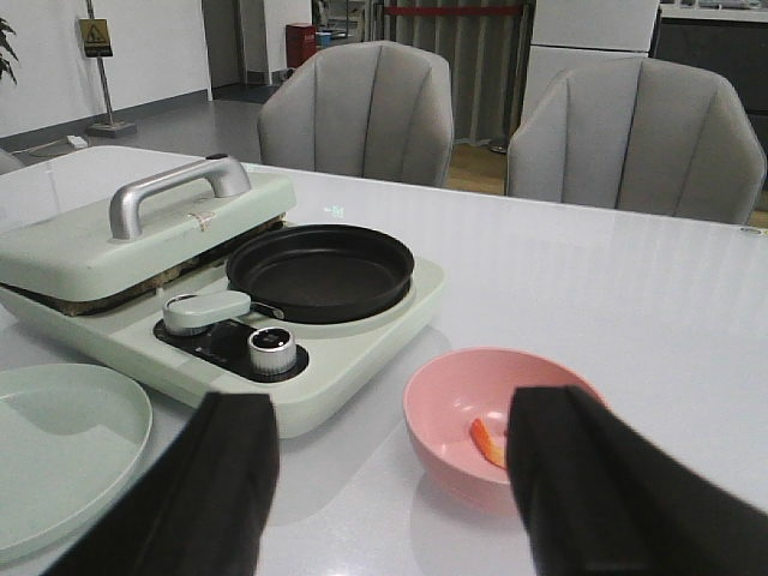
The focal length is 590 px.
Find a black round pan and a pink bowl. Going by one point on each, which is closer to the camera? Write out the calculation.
Black round pan: at (321, 273), depth ≈ 54.4 cm
Pink bowl: at (468, 384), depth ≈ 42.3 cm
Compare the depths: 42.3 < 54.4
Closer: pink bowl
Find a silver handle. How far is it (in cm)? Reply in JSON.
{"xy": [222, 171], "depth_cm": 53.8}
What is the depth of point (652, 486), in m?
0.069
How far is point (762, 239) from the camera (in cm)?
77.7
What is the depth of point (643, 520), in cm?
6.9
